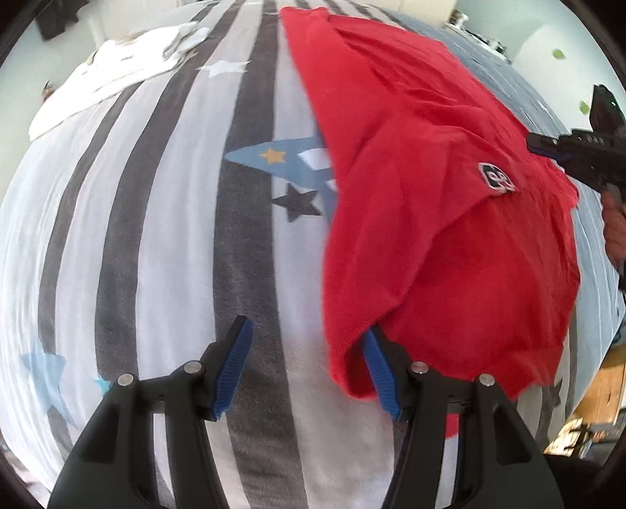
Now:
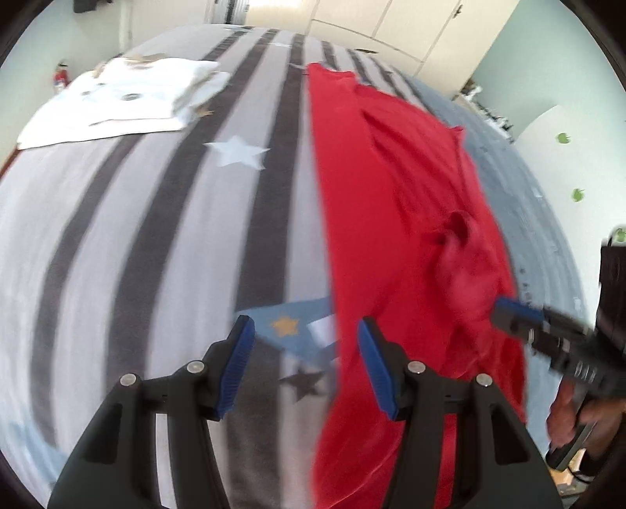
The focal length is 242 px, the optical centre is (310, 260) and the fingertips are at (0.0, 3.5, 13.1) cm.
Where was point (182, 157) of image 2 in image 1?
[176, 81]
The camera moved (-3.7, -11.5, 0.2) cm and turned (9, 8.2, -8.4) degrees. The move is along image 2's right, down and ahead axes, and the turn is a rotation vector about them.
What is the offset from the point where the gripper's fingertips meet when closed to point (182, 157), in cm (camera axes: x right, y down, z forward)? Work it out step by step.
Same point in image 1: (176, 81)
Lens distortion: too large to triangulate
Depth by eye ≈ 23.0 cm
Right of the camera ≈ -14.6 cm
Down from the camera ≈ -11.8 cm
Offset = (right, down, depth) - fingertips = (-14.6, -11.8, 23.0) - (0.0, 3.5, 13.1) = (-14.6, -15.3, 9.9) cm
Would closing now pinch that exact spot? no
